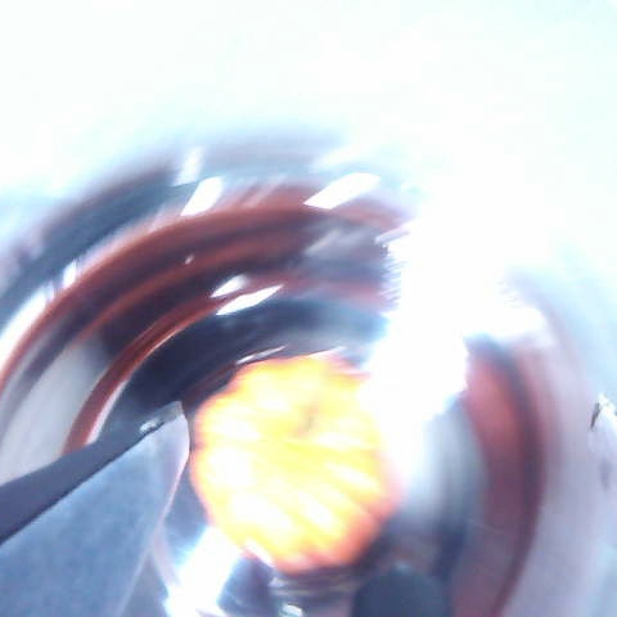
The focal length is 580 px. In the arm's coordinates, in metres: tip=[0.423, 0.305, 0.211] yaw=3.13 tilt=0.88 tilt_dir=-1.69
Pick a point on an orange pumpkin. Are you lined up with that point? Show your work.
Orange pumpkin: at (292, 464)
Going straight down, the gripper lands at: (355, 494)
Error right in the picture: about -0.024 m
Error up in the picture: about 0.010 m
Picture right, in the arm's axes = (cos(yaw), sin(yaw)) = (cos(3.13), sin(3.13)) = (-1.000, 0.012)
Picture up, in the arm's axes = (-sin(yaw), cos(yaw)) = (-0.012, -1.000)
Move = error right * picture right + error up * picture up = -0.024 * (-1.000, 0.012) + 0.010 * (-0.012, -1.000) = (0.024, -0.010) m
Goal = tip + move = (0.423, 0.305) + (0.024, -0.010) = (0.447, 0.295) m
Length of the move = sqrt(0.024^2 + (-0.010)^2) = 0.026 m
Lined up (within 0.02 m)? 0.026 >= 0.02, so no
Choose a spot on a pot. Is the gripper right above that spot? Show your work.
Pot: at (125, 323)
Going straight down, the gripper lands at: (355, 494)
Error right in the picture: about -0.102 m
Error up in the picture: about 0.075 m
Picture right, in the arm's axes = (cos(yaw), sin(yaw)) = (cos(3.13), sin(3.13)) = (-1.000, 0.012)
Picture up, in the arm's axes = (-sin(yaw), cos(yaw)) = (-0.012, -1.000)
Move = error right * picture right + error up * picture up = -0.102 * (-1.000, 0.012) + 0.075 * (-0.012, -1.000) = (0.101, -0.076) m
Goal = tip + move = (0.423, 0.305) + (0.101, -0.076) = (0.524, 0.229) m
Length of the move = sqrt(0.101^2 + (-0.076)^2) = 0.126 m
Lined up (within 0.02 m)? 0.126 >= 0.02, so no
